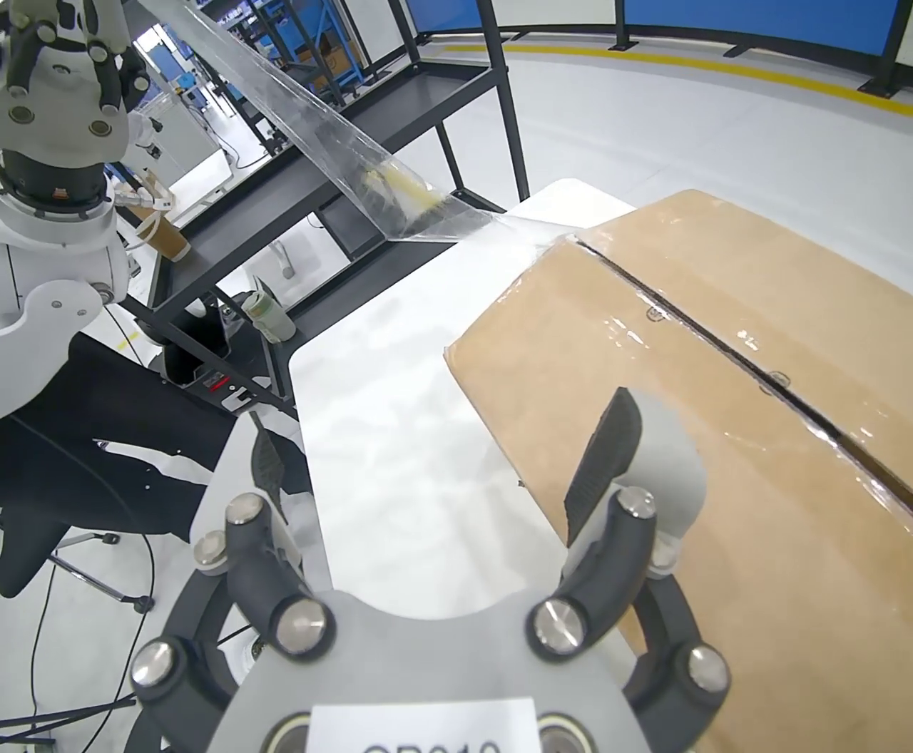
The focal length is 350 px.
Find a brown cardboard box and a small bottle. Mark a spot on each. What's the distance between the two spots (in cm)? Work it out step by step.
Brown cardboard box: pixel (713, 321), depth: about 19.5 cm
Small bottle: pixel (267, 316), depth: about 84.6 cm
Difference across the image: about 60.3 cm
Depth difference = 84.6 - 19.5 = 65.1 cm
Straight-line distance = sqrt(difference across the image^2 + depth difference^2) = sqrt(60.3^2 + 65.1^2) = 88.7 cm
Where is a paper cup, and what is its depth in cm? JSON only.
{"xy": [167, 238], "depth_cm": 64.3}
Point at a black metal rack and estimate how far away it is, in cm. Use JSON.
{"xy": [399, 121], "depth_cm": 63.1}
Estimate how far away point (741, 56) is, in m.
1.616
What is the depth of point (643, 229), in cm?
25.0
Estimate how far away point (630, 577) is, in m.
0.066
